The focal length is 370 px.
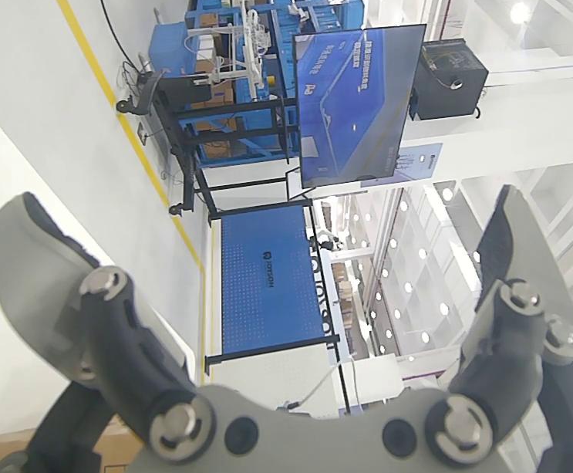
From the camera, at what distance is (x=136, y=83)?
237.2 centimetres

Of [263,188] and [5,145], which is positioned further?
[263,188]

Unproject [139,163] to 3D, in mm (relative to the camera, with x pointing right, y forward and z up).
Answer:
(-917, 2352, 453)

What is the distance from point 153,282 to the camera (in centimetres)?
241.3

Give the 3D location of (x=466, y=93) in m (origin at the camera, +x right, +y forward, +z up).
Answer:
(1.678, 3.152, 1.315)

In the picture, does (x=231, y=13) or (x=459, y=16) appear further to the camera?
(x=459, y=16)

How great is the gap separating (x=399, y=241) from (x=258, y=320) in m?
4.12

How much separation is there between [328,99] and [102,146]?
1.35 metres

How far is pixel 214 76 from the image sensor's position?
248.4cm

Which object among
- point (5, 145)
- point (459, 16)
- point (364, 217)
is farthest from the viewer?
point (364, 217)

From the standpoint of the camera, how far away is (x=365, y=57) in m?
2.08

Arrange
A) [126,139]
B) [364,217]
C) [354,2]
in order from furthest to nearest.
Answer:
[364,217], [354,2], [126,139]

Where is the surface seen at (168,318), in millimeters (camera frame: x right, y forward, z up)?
(-768, 2599, -526)

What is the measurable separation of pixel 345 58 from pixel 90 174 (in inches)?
59.23

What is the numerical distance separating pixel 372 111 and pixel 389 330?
5.21 m

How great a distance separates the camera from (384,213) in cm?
644.0

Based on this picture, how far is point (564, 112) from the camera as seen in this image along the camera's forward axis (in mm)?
3216

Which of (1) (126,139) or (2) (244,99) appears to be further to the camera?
(2) (244,99)

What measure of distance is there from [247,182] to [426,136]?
178.1 centimetres

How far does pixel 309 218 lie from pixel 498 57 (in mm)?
2616

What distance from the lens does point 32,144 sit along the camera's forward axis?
134.4 centimetres

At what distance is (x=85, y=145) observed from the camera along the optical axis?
5.633 ft

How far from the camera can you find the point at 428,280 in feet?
21.78
